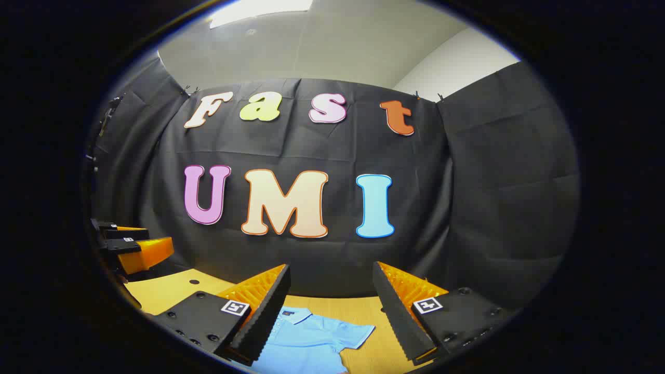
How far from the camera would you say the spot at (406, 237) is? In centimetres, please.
68.2 centimetres.

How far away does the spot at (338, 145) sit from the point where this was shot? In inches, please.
30.3 inches.

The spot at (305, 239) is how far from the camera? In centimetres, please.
62.5 centimetres.

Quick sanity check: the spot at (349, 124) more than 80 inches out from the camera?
No.

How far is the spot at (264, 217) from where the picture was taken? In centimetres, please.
61.7 centimetres.

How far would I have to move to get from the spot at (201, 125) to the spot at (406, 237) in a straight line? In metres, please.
1.195 metres.

